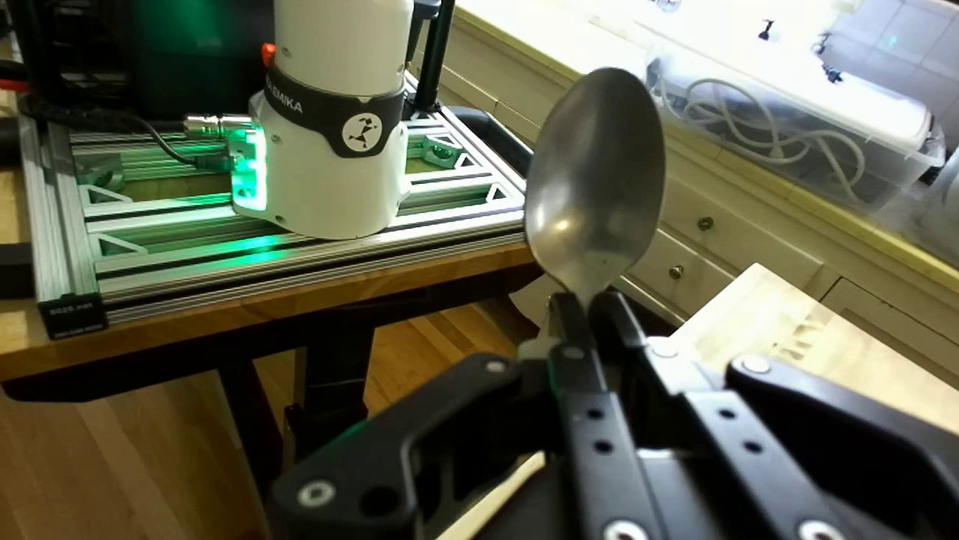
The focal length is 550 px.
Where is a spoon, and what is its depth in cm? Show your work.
Pixel: (597, 169)
Opposite edges: (528, 174), (661, 202)
Span in pixels = sqrt((661 - 528)**2 + (202 - 174)**2) = 136 px
Physical span ~ 4.1 cm
Distance from the camera = focal length * physical span / span in pixels = 550 * 4.1 / 136 = 16.6 cm
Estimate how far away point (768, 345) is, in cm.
62.6
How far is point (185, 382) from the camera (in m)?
1.451
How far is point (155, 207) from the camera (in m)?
0.505
